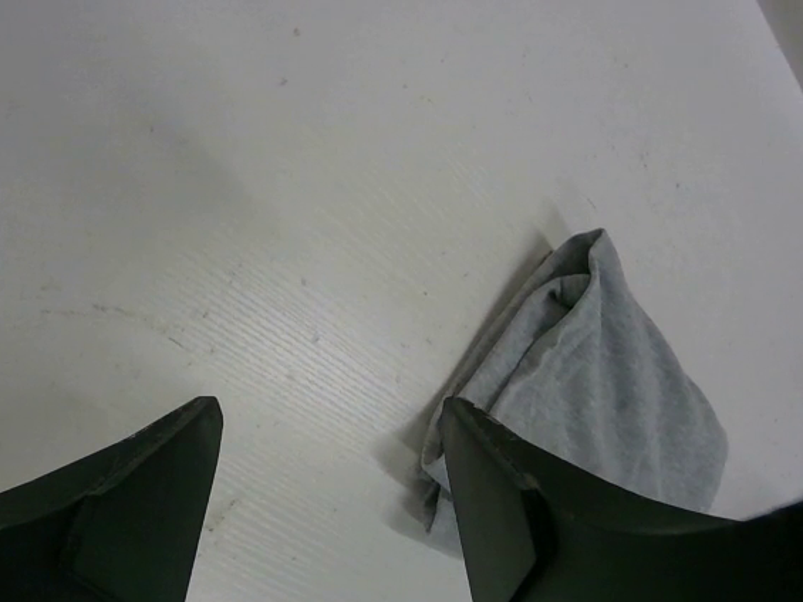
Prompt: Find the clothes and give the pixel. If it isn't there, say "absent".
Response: x=599, y=399

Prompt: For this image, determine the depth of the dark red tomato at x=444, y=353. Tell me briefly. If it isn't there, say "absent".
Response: absent

